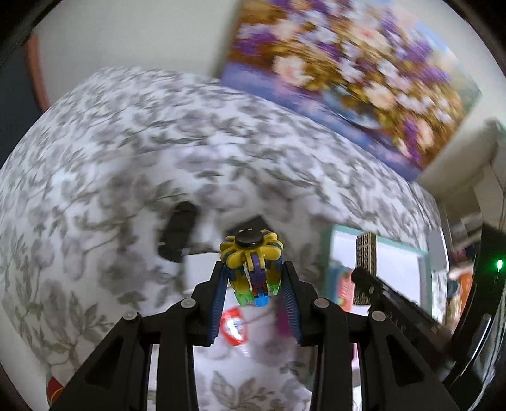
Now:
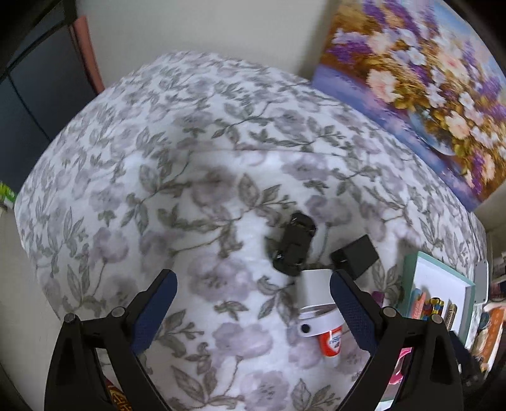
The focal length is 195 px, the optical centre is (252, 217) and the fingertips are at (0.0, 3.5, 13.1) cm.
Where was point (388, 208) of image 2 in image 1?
[295, 187]
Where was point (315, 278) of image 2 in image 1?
[199, 262]
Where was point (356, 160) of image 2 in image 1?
[255, 145]
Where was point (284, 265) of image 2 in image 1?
[169, 252]
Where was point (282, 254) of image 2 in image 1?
[165, 241]
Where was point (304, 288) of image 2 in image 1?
[189, 273]
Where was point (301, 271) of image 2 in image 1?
[184, 256]
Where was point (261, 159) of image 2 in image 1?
[155, 158]
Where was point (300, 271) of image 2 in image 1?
[182, 256]
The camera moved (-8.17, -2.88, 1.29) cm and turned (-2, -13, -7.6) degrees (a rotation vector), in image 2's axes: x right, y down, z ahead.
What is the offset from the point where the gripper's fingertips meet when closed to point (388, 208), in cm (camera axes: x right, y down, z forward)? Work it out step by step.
Same point in image 1: (295, 187)
Lens distortion: too large to triangulate
Estimated depth ≈ 25.7 cm
Right of the camera ≈ 21.9 cm
Down from the camera ≈ -1.4 cm
From the fingertips = (right, down, depth) − fingertips = (21.9, -1.4, 25.7) − (0.0, 3.5, 13.1) = (21.9, -4.9, 12.6) cm
If I closed now, would that point be between the fingertips? no
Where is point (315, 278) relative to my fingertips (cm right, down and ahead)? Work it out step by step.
Same point in image 1: (199, 262)
Lens distortion: too large to triangulate
Estimated depth ≈ 18.9 cm
Right of the camera ≈ 6.7 cm
Down from the camera ≈ 6.4 cm
From the fingertips = (right, down, depth) − fingertips = (6.7, 6.4, 18.9) − (0.0, 3.5, 13.1) = (6.7, 2.9, 5.8) cm
If I closed now, would that point be between the fingertips? no
